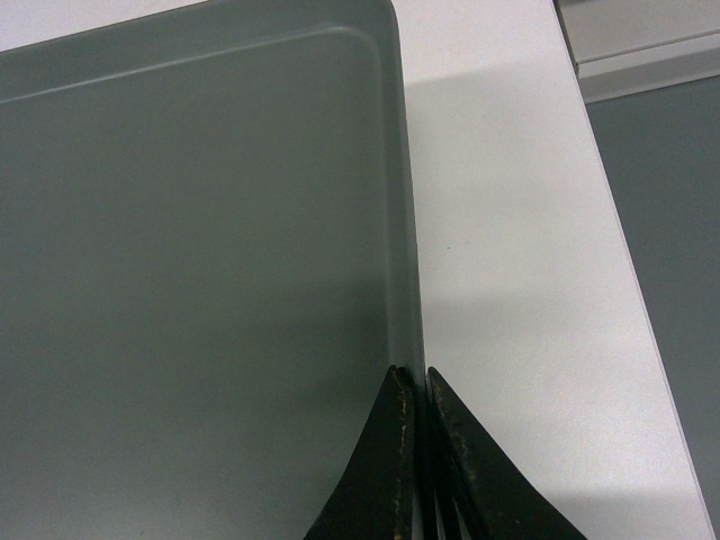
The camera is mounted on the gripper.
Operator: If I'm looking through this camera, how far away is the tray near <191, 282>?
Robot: Roughly 5.2 inches
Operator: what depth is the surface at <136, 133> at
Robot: Roughly 6.5 inches
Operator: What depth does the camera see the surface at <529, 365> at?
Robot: Roughly 7.6 inches
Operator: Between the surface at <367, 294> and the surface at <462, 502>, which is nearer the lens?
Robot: The surface at <462, 502>
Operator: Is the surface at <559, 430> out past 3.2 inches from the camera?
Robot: Yes
